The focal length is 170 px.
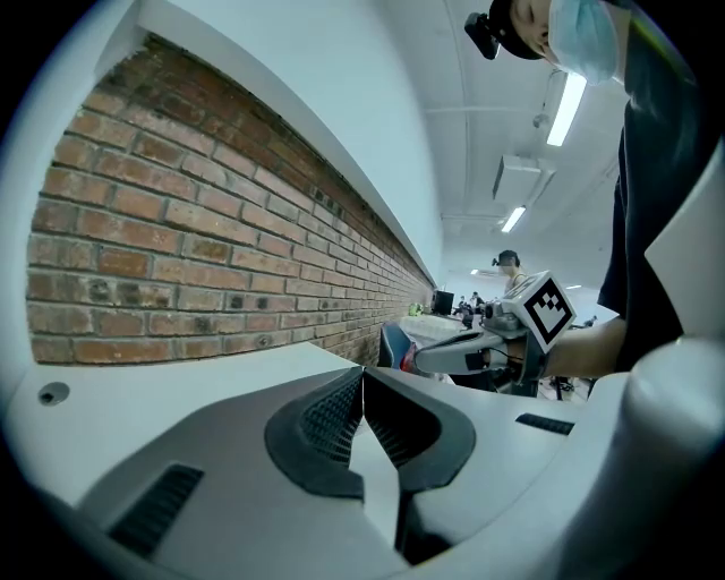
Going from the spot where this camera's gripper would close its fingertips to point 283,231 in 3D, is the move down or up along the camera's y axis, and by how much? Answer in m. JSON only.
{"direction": "up", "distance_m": 0.238}

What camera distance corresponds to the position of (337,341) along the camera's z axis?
2.769 ft

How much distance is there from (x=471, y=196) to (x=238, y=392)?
4.048m

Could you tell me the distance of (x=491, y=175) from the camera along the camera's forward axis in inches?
82.96

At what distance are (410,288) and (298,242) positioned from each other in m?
1.794

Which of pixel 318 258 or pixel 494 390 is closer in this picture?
pixel 494 390

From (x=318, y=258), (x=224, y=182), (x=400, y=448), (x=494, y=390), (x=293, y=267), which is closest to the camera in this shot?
(x=400, y=448)

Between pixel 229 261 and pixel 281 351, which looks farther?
pixel 281 351

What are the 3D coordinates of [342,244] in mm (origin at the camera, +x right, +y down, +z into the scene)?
(-105, -215, 774)

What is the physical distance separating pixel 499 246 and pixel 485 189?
6.149 ft

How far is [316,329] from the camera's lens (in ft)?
2.285

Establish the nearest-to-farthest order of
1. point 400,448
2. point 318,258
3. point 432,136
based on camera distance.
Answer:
point 400,448 < point 318,258 < point 432,136

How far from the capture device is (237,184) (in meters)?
0.332

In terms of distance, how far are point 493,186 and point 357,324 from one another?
3366mm

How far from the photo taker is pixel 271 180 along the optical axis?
0.412 meters

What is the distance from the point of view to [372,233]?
100.9cm

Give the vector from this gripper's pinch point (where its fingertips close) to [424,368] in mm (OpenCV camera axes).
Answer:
(62, 40, 76)

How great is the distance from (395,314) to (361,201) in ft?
3.858

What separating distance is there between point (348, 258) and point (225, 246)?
1.813ft

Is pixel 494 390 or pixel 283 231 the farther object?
pixel 283 231

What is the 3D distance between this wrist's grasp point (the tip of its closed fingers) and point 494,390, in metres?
0.178

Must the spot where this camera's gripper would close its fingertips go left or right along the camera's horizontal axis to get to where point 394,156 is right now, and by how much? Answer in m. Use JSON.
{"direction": "right", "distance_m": 0.154}

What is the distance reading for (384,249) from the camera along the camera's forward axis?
47.99 inches

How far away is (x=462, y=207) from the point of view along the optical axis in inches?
125.77

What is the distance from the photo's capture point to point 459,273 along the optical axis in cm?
434.8

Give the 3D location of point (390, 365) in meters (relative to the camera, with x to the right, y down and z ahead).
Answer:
(0.142, 0.429, 0.922)

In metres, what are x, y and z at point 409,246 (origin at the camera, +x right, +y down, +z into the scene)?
(0.385, -0.384, 1.437)
